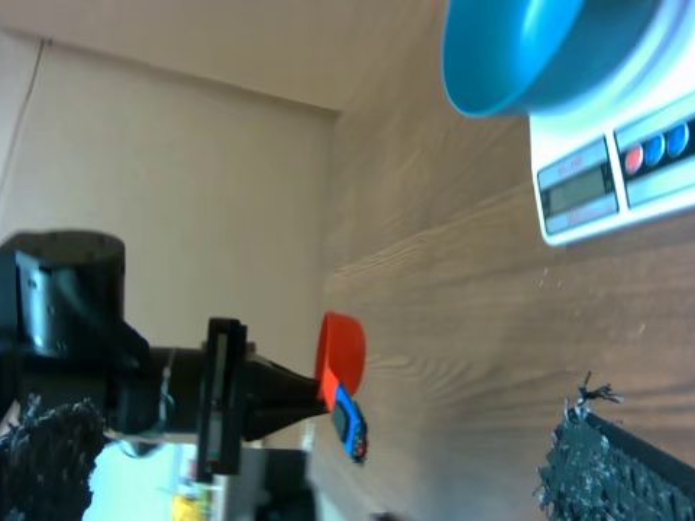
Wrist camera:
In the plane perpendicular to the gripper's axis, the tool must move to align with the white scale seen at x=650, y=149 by 19.4 centimeters right and 1.3 centimeters up.
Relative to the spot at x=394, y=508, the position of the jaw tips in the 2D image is higher.
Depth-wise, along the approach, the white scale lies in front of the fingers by 21.6 centimeters.
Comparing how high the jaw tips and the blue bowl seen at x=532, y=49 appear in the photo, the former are lower.
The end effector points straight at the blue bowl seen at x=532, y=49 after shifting 15.7 centimeters right and 6.7 centimeters up.
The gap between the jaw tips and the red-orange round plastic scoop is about 22.2 centimeters.
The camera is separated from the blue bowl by 36.9 centimeters.
